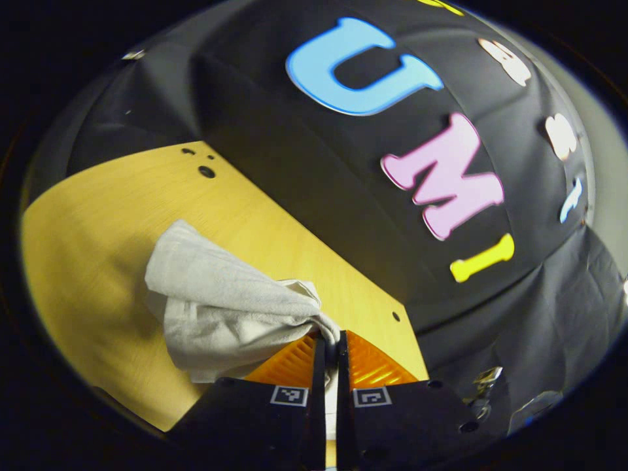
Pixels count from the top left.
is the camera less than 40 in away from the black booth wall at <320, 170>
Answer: yes
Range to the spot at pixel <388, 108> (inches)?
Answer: Somewhere near 14.3 in.
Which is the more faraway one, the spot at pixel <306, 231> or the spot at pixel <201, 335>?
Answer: Looks like the spot at pixel <306, 231>.
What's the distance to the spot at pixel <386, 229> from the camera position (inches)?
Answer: Approximately 23.7 in.
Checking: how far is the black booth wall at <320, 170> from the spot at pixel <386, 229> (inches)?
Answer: Just about 10.9 in.
